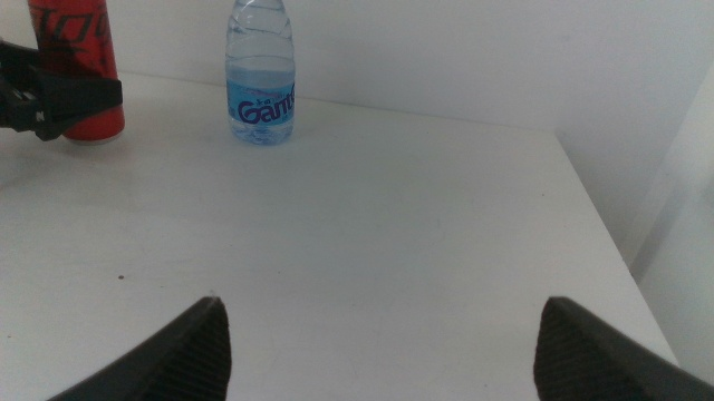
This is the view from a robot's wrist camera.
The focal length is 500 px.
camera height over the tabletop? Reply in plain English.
It's 243 mm up.
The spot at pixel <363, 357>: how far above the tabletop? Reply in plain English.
Its height is 0 mm.
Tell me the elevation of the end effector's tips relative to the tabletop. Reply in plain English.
The drop is 154 mm.
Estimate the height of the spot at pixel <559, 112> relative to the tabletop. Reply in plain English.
Its height is 26 mm.
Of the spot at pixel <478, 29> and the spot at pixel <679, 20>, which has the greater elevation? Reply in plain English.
It's the spot at pixel <679, 20>.
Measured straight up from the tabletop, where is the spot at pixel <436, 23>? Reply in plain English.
It's 112 mm up.
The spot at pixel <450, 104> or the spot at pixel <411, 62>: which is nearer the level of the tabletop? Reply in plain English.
The spot at pixel <450, 104> is lower.
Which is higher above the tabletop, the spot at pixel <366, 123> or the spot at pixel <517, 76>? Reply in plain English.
It's the spot at pixel <517, 76>.
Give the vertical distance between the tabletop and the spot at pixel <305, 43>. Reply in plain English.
It's 68 mm up.
